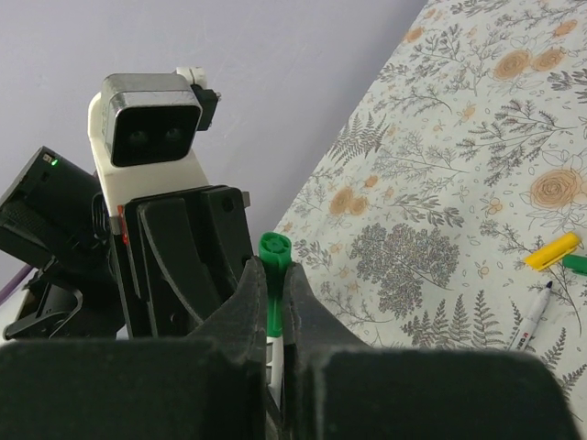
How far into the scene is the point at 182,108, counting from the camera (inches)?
Its depth is about 7.4 in.
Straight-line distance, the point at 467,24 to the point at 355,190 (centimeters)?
I'd say 27.4 cm.
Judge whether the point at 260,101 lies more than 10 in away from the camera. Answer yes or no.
yes
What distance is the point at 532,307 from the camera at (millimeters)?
That's 317 mm.
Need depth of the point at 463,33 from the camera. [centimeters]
Roughly 55.1 cm.
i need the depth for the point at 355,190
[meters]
I'd estimate 0.573 m.
